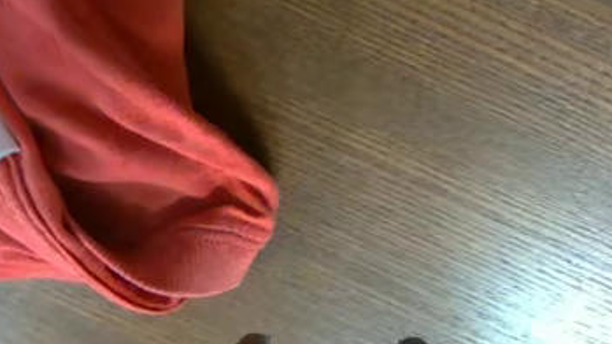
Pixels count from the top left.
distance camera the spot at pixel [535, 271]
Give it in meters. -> About 0.181 m from the camera.
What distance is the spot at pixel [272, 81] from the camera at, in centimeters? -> I'd say 17.2 cm.
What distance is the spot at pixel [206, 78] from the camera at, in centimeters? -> Its depth is about 17.5 cm.
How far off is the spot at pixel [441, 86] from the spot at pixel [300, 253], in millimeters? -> ~72 mm
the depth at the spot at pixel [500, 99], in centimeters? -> That's 16.3 cm.
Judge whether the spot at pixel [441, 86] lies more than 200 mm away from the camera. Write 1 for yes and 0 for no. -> 0
